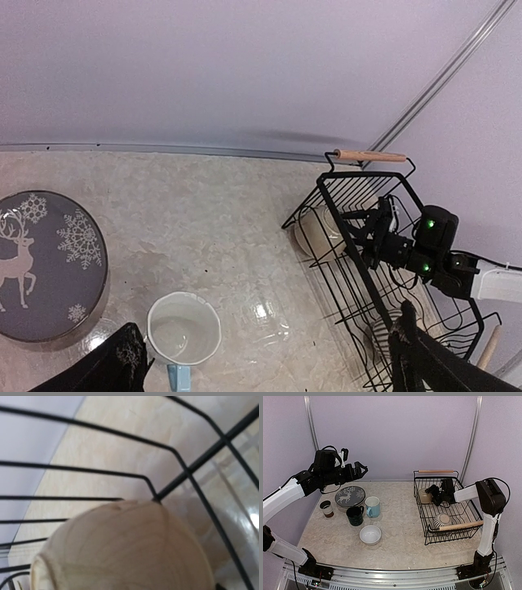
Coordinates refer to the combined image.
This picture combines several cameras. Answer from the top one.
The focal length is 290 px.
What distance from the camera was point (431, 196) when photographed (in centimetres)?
74.0

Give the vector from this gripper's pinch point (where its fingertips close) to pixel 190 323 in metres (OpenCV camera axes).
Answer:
(-0.092, 0.110, 0.242)

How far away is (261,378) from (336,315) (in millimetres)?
201

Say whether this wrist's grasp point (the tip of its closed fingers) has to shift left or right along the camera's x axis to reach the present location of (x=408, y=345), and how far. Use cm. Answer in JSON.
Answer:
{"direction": "right", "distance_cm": 4.7}

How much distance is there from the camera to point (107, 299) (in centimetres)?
34.8

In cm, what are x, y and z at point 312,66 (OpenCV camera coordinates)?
(10.2, -26.3, 53.7)

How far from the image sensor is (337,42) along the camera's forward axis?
501 millimetres

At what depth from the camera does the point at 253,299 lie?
45.6cm

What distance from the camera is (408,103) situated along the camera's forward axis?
0.751 metres

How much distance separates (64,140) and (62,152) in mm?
43

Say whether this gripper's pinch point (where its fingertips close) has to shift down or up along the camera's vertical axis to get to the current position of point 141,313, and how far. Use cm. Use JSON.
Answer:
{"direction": "down", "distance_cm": 11.5}

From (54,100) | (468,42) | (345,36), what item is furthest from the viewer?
(468,42)

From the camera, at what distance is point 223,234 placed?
507 mm

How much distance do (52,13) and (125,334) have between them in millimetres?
435

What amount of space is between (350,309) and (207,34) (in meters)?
0.567

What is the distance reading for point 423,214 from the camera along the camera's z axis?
436 millimetres

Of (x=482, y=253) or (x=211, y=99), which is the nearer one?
(x=211, y=99)

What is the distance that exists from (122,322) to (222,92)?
1.412 ft

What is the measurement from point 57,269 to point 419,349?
393 millimetres

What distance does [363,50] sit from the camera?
0.535 m

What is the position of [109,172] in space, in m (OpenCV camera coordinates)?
(-0.272, -0.044, 0.467)

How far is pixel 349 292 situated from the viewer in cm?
55.6

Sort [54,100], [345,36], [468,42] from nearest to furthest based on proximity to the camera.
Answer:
[54,100]
[345,36]
[468,42]

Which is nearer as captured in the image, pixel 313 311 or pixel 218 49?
pixel 218 49

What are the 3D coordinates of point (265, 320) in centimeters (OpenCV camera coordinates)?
(0.6, 20.2, 44.2)

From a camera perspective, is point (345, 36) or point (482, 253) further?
point (482, 253)

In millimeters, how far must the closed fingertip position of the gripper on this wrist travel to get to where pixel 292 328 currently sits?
403
